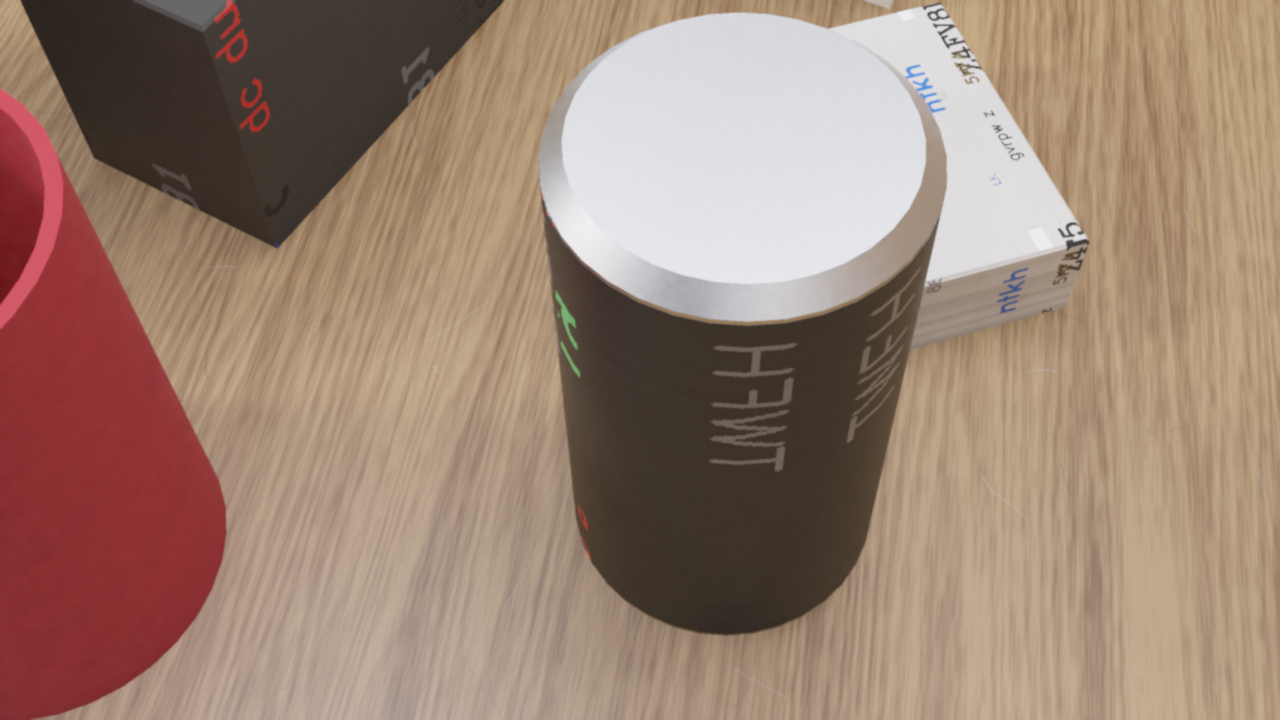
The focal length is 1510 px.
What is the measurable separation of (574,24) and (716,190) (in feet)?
0.689

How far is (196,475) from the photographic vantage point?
319mm

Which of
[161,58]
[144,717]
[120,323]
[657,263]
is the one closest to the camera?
[657,263]

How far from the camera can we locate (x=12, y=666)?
0.969 ft

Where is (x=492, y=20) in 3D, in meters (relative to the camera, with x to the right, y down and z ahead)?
(-0.042, -0.097, 0.432)

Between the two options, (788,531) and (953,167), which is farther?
(953,167)

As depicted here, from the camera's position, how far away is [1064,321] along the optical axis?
0.369m

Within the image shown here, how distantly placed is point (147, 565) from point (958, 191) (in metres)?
0.200

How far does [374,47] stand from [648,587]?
16.3 centimetres

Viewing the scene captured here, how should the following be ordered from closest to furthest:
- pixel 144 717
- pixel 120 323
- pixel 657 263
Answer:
1. pixel 657 263
2. pixel 120 323
3. pixel 144 717

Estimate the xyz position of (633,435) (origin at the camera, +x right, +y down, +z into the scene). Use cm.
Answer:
(-0.1, 1.3, 26.3)

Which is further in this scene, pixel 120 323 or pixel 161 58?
pixel 161 58

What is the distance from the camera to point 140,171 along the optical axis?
39.4 centimetres

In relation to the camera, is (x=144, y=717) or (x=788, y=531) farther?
(x=144, y=717)

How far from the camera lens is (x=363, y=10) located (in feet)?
1.227

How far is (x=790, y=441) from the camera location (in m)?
0.256

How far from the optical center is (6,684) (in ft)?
0.988

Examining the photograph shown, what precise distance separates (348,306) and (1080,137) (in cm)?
19.8

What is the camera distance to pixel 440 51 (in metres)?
0.416

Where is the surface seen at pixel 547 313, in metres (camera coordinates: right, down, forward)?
(-0.023, -0.012, 0.373)

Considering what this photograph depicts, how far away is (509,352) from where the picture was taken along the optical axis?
0.367 m

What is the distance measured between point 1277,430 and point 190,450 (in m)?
0.245

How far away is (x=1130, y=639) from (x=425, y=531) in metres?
0.155
